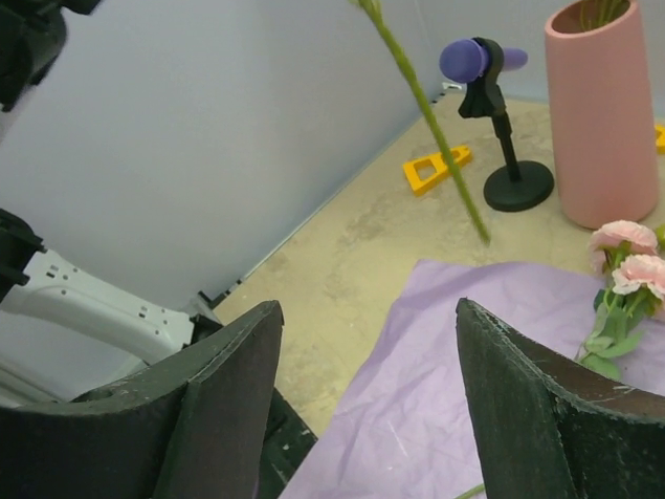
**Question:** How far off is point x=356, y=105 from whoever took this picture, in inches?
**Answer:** 38.3 in.

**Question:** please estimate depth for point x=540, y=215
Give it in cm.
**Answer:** 65.9 cm.

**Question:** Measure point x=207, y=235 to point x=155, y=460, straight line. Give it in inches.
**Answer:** 33.8 in.

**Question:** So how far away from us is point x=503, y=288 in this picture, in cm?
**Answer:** 58.4 cm.

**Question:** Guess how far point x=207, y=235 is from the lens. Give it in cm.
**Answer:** 89.5 cm.

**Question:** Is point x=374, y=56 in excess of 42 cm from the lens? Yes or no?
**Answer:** Yes.

